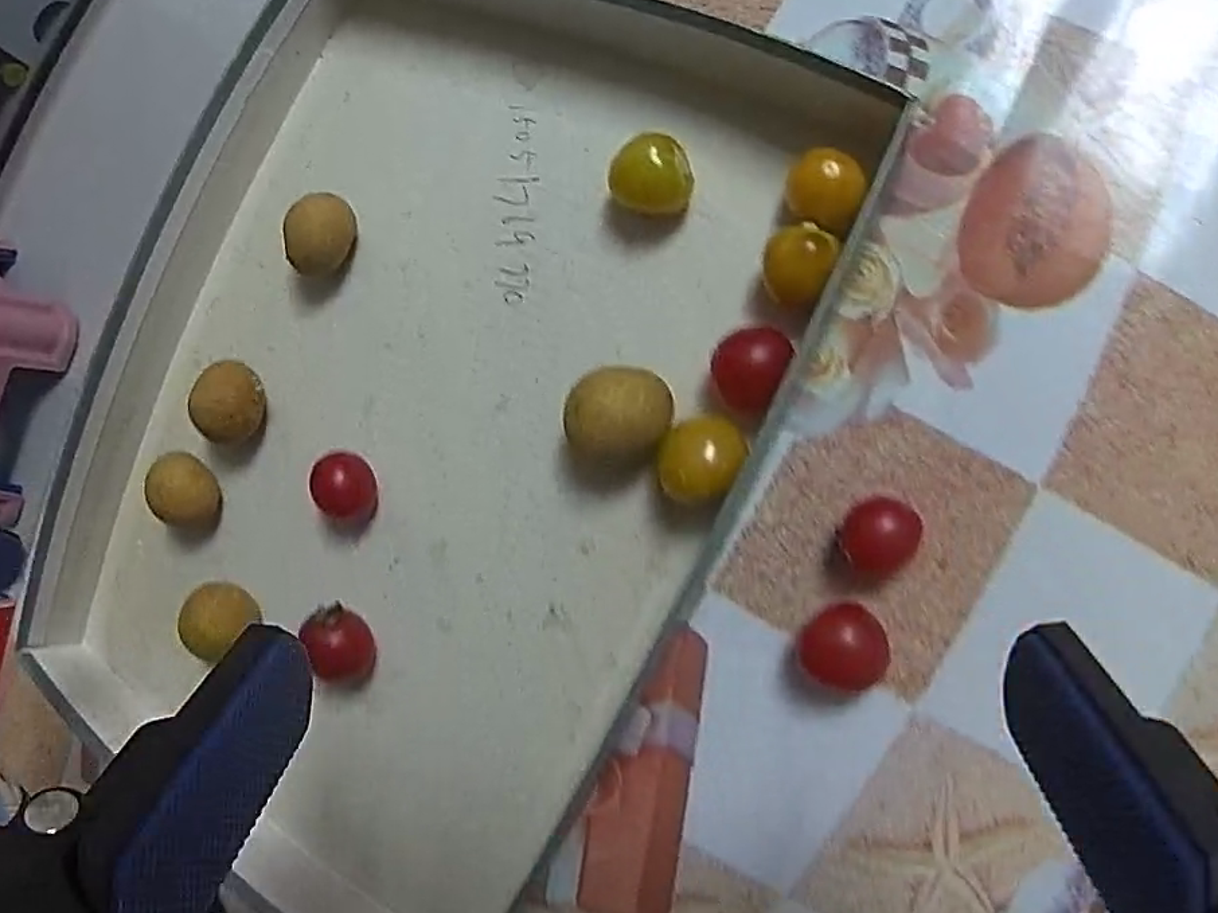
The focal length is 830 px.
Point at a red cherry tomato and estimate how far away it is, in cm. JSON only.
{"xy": [843, 642], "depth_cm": 18.8}
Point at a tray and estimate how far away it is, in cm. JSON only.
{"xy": [409, 84], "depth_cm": 25.1}
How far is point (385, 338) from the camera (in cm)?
24.1
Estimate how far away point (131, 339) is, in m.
0.244
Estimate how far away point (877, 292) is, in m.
0.214
